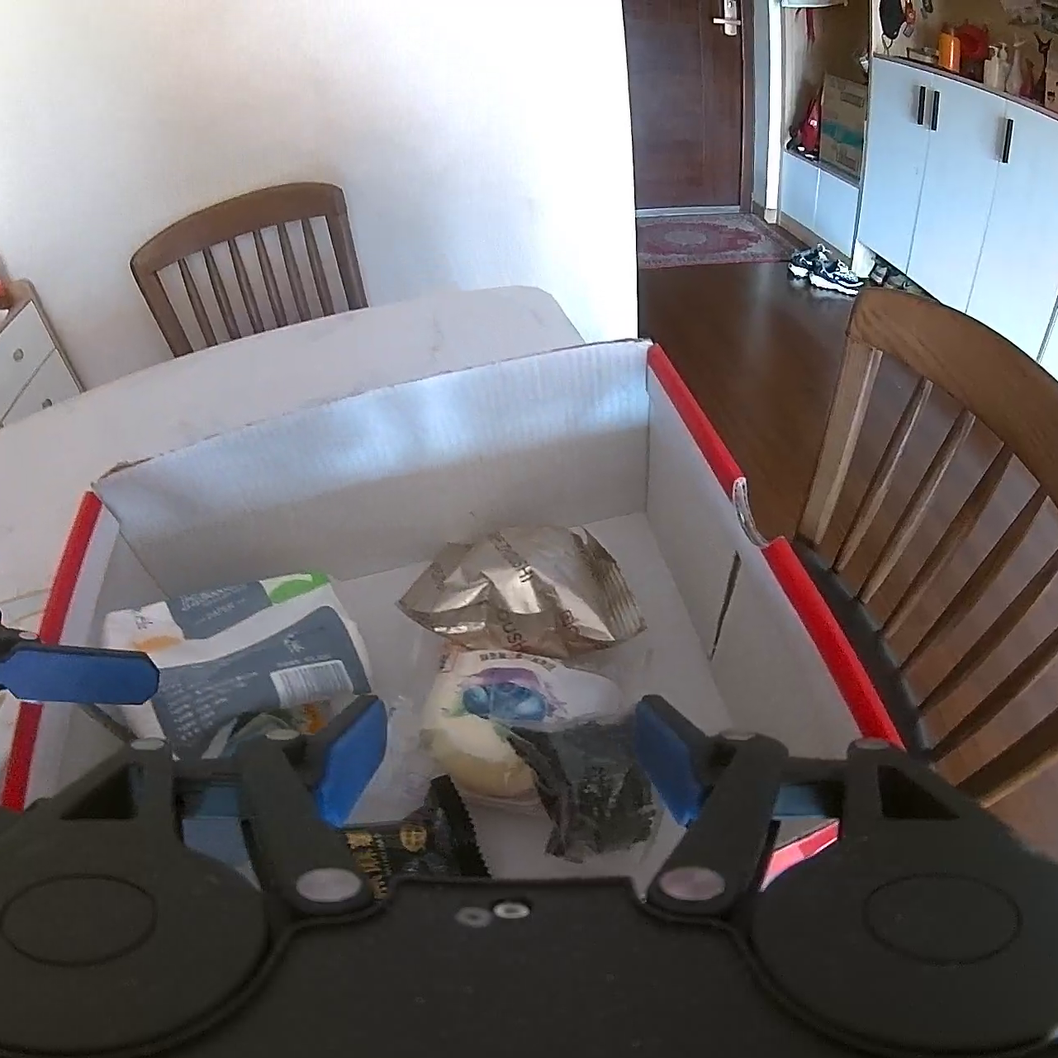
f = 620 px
- more distant: the box at (845, 98) or the silver snack bag at (547, 590): the box
- the silver snack bag at (547, 590) long side: 0.10 m
